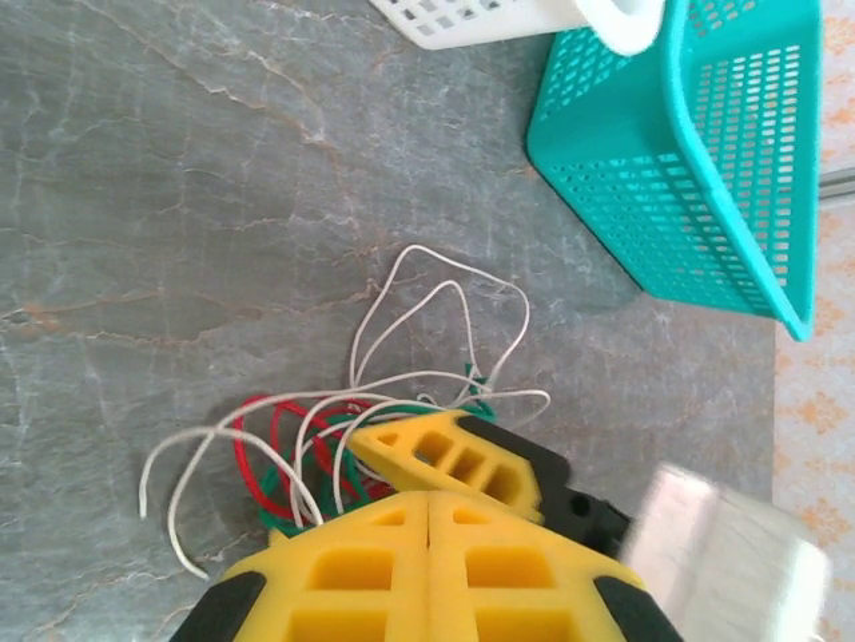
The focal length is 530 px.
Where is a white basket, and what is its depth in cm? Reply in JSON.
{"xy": [628, 26], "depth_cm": 19.4}
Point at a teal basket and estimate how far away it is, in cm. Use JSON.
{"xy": [681, 146], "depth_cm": 22.9}
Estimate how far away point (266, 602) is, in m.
0.058
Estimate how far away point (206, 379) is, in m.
0.184
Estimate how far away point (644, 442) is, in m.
0.412
